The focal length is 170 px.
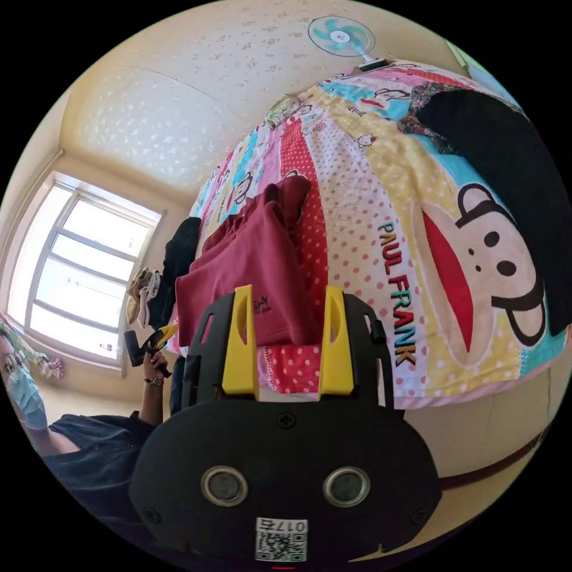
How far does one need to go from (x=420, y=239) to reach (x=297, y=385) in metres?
0.248

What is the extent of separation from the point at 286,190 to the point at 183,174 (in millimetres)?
1906

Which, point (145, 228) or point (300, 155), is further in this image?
point (145, 228)

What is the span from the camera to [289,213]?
29.9 centimetres

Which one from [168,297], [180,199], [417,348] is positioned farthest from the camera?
[180,199]

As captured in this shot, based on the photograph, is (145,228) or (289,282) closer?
(289,282)

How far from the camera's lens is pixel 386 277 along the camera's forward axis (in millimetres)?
170

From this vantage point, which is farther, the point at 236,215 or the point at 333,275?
the point at 236,215

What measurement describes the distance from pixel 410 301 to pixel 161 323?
108.9 cm

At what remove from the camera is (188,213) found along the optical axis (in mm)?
1792

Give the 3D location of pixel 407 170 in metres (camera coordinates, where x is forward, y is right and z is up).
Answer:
(0.175, 0.193, 0.189)

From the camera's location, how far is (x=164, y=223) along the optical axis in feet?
5.201

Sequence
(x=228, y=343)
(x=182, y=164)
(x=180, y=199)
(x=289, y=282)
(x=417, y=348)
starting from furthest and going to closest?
(x=180, y=199), (x=182, y=164), (x=289, y=282), (x=417, y=348), (x=228, y=343)

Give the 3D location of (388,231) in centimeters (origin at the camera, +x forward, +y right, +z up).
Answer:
(18.2, 13.4, 7.8)

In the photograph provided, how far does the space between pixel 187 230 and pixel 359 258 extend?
90.3 cm

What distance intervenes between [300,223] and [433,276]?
0.774 feet

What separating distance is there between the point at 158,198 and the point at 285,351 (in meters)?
2.355

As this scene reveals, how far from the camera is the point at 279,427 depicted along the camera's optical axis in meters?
0.042

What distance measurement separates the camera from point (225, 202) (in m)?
0.692

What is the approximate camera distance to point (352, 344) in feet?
0.244

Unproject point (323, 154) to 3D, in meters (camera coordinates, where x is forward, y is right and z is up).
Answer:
(0.319, 0.096, 0.335)

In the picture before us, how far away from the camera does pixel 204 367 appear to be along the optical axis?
0.066 m

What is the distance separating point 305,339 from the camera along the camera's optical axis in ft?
0.643
